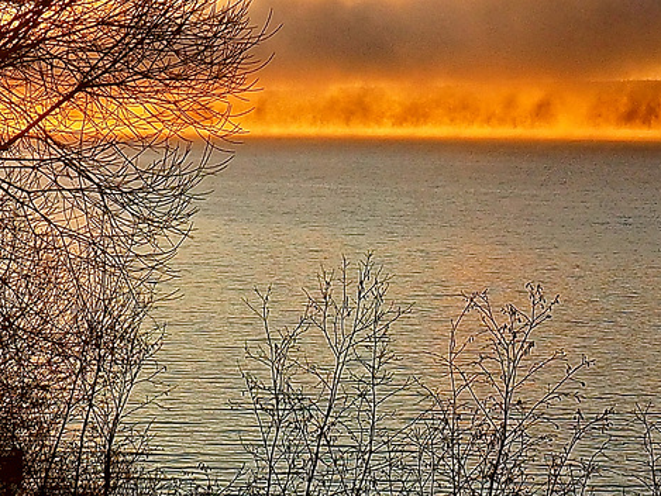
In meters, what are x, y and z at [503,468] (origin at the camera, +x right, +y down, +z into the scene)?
(3.37, 4.28, 26.98)

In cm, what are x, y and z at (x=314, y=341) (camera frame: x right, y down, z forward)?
(-48, 294, 4368)

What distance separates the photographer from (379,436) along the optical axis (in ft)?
101

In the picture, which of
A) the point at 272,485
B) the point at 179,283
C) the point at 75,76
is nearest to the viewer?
the point at 75,76

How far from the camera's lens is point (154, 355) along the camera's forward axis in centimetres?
4039

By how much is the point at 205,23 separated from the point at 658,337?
106 feet

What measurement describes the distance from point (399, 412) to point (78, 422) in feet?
25.0

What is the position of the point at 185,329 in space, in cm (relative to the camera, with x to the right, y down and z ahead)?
(-480, 267, 4609)

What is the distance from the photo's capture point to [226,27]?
20584mm

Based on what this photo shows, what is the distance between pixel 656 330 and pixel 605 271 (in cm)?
2261

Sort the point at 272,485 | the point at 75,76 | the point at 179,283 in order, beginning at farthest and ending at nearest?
the point at 179,283 → the point at 272,485 → the point at 75,76

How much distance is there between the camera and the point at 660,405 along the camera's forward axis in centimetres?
3665

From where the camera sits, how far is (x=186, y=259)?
72.0 m

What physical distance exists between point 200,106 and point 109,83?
163 cm

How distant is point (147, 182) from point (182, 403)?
15.0 metres

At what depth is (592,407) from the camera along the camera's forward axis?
119 feet

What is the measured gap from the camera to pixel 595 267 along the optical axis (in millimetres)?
75714

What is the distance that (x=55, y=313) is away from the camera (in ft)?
79.6

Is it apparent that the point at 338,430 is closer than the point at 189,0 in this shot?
No

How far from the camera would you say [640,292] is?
6356 cm

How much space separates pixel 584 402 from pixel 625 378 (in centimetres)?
407

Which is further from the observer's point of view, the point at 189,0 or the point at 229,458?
the point at 229,458
